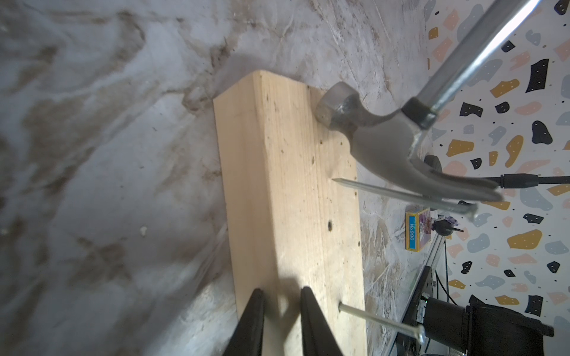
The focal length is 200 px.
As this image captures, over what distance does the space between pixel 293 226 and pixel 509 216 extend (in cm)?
67.8

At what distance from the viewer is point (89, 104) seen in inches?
2.95

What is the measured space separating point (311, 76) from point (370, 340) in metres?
0.28

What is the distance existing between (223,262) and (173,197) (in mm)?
43

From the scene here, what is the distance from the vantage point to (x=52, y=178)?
6.8 cm

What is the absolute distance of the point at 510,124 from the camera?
0.45 metres

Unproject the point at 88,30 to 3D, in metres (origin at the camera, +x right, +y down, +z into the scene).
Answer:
(-0.072, -0.054, 0.075)

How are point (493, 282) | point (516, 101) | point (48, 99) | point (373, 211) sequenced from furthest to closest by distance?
1. point (493, 282)
2. point (516, 101)
3. point (373, 211)
4. point (48, 99)

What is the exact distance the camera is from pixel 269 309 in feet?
0.29

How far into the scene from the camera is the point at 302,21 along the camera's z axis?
0.16 metres

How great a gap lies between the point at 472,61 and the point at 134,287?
0.15 meters

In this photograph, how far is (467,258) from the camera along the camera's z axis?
0.56m

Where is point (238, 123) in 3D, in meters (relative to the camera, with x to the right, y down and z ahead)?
(-0.020, -0.027, 0.093)

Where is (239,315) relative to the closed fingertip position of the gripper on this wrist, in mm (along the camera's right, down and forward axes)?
(-24, 20, 20)

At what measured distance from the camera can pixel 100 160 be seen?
7.7 centimetres

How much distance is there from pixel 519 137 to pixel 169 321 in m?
0.69

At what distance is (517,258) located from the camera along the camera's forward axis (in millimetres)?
497

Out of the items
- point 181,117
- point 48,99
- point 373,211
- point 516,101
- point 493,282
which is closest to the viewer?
point 48,99

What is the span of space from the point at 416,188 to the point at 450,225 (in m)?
0.41

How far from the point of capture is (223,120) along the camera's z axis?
10.2 centimetres

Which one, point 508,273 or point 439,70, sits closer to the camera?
point 439,70

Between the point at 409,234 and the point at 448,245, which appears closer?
the point at 409,234

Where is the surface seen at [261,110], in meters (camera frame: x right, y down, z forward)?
(-0.008, -0.029, 0.083)

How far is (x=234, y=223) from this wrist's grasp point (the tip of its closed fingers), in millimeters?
42

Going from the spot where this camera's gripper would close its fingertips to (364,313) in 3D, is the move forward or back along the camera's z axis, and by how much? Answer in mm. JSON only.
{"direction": "forward", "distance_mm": 19}

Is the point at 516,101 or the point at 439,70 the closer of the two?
the point at 439,70

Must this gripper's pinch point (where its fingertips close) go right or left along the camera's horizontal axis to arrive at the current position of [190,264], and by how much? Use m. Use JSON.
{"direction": "left", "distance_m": 0.045}
